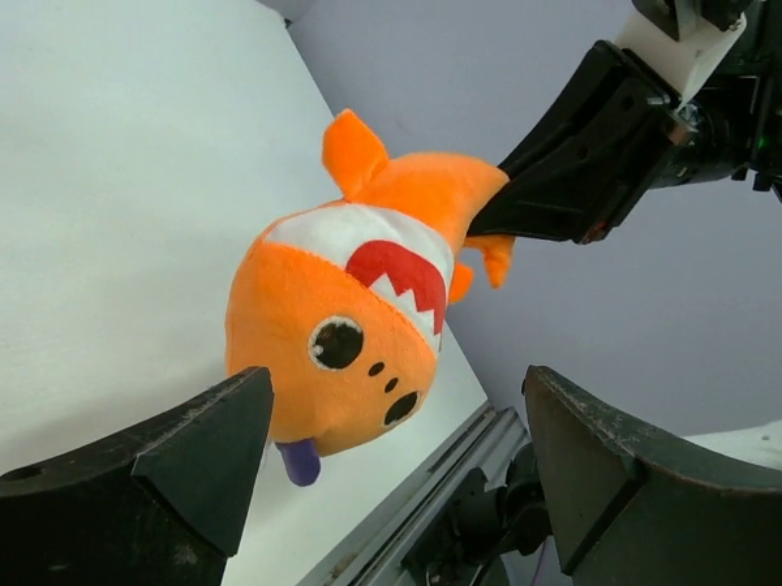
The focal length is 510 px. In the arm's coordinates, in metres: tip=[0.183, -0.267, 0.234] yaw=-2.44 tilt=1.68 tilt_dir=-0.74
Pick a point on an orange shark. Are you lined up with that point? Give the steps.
Orange shark: at (343, 289)
Spot straight below the gripper: (45, 580)
Error right in the picture ≈ -0.001 m
Error up in the picture ≈ 0.066 m
Picture right, in the arm's axes = (cos(yaw), sin(yaw)) = (cos(-2.44), sin(-2.44)) = (-0.764, -0.645)
Picture up, in the arm's axes = (-sin(yaw), cos(yaw)) = (0.645, -0.764)
Move = error right × picture right + error up × picture up = -0.001 × (-0.764, -0.645) + 0.066 × (0.645, -0.764) = (0.043, -0.050) m
Goal = tip + move = (0.183, -0.267) + (0.043, -0.050) = (0.226, -0.317) m
Length of the move = √(0.043² + (-0.050)²) = 0.066 m
Lined up (within 0.02 m)? 0.066 ≥ 0.02, so no
